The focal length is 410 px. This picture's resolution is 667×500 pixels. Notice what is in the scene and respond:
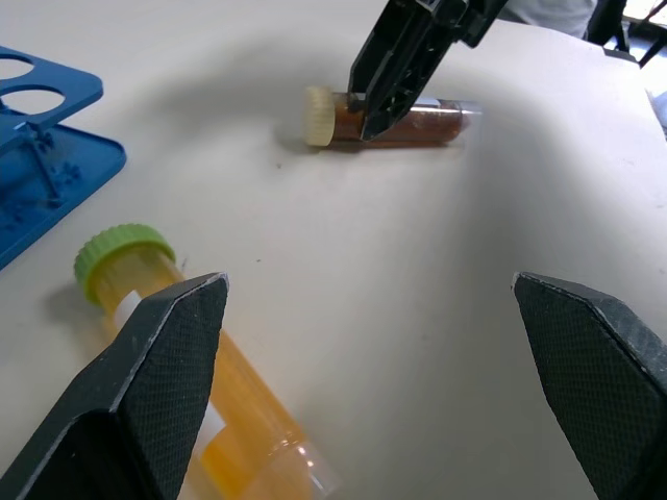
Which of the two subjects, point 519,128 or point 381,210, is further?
point 519,128

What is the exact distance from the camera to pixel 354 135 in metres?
0.254

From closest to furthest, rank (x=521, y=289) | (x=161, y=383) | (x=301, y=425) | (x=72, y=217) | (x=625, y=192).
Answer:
(x=161, y=383), (x=521, y=289), (x=301, y=425), (x=72, y=217), (x=625, y=192)

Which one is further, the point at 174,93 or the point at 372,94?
the point at 174,93

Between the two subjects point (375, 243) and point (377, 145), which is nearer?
point (375, 243)

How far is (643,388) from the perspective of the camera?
0.197ft

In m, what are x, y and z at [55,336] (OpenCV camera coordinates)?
(-0.104, 0.032, 0.151)

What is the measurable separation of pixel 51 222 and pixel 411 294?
0.166 m

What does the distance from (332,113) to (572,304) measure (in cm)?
18.8

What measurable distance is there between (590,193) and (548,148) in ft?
0.162

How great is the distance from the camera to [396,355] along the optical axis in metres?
0.159

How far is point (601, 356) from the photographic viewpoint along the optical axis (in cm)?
6.9

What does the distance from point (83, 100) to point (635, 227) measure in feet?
0.968

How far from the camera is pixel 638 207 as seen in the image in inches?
9.89

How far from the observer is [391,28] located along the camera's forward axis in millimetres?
220

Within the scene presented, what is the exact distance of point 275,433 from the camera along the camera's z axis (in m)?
0.118

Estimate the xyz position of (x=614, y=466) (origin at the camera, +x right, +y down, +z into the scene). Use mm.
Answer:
(45, 35, 66)

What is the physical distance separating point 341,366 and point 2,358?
119 mm

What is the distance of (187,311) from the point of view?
77 millimetres

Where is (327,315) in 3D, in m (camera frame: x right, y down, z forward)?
(-0.004, 0.026, 0.169)

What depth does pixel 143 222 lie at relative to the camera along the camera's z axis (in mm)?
195

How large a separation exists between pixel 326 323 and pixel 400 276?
4.4 cm

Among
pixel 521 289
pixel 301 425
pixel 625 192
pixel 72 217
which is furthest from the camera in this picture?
pixel 625 192
